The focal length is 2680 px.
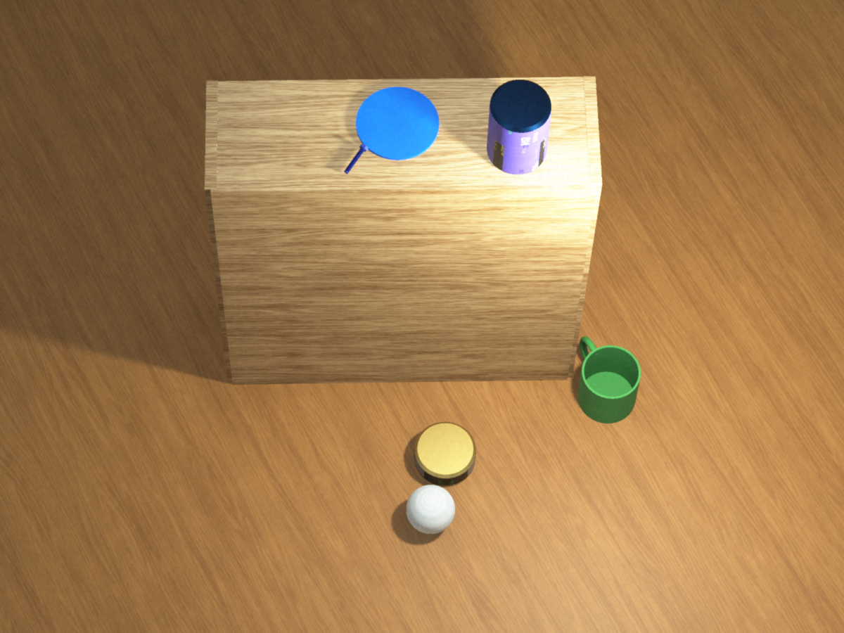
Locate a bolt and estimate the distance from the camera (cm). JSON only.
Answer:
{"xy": [356, 157], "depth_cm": 327.7}

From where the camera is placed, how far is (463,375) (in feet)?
12.290

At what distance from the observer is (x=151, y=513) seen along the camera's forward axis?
3.668 m

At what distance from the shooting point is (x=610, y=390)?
3.757m

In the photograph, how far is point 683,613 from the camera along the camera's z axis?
3614 millimetres

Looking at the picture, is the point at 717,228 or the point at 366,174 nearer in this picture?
the point at 366,174

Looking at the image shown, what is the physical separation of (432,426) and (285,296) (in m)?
0.318

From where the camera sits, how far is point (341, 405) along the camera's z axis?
3.745m

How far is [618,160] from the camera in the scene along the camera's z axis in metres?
3.928

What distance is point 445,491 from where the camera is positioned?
11.918 feet

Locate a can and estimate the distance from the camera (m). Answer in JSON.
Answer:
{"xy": [444, 454], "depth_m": 3.676}

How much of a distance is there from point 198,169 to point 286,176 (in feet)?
2.167

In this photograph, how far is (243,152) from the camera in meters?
3.286

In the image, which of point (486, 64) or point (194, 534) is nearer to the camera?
point (194, 534)

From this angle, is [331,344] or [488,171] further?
[331,344]

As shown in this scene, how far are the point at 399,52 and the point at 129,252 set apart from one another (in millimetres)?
516

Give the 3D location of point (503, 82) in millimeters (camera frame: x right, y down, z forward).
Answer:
(101, -292, 3337)

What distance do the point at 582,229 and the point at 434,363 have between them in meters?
0.424

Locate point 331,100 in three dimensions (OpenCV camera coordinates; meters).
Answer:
(-0.112, -0.268, 3.322)
